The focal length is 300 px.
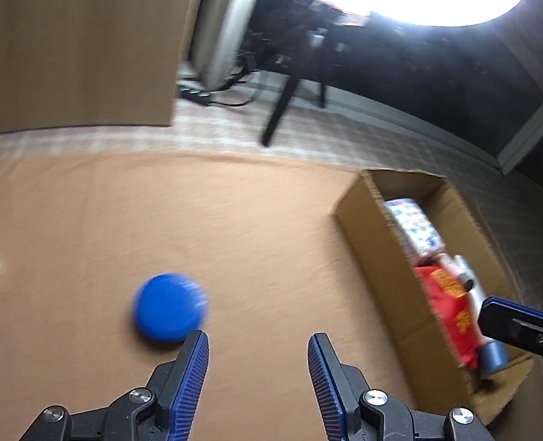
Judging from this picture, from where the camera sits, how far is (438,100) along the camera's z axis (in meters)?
0.556

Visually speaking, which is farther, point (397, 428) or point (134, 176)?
point (134, 176)

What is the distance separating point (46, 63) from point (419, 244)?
17.07 inches

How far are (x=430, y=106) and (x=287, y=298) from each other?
1.882 ft

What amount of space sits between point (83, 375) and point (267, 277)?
0.523 feet

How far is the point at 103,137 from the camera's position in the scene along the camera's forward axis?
0.931 feet

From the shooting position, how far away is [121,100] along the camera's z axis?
28.3cm

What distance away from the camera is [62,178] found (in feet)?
0.764

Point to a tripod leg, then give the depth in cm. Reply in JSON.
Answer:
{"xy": [281, 111], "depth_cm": 34.3}

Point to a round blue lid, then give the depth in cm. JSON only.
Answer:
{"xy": [169, 300], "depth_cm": 19.0}

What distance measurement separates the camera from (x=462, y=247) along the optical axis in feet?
1.063

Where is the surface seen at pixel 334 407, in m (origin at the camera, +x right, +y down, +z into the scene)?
(0.018, 0.052, 0.072)

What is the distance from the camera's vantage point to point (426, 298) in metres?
0.206

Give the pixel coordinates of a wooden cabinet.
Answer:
(26, 33)

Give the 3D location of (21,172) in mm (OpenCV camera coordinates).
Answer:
(-244, -57, 220)

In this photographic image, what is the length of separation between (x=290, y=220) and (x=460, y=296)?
0.180 meters

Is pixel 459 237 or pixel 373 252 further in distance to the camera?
pixel 459 237

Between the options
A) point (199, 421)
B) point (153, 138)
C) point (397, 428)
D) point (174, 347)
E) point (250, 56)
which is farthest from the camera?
point (250, 56)

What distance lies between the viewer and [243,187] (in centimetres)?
29.4

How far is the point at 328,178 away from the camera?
351 millimetres
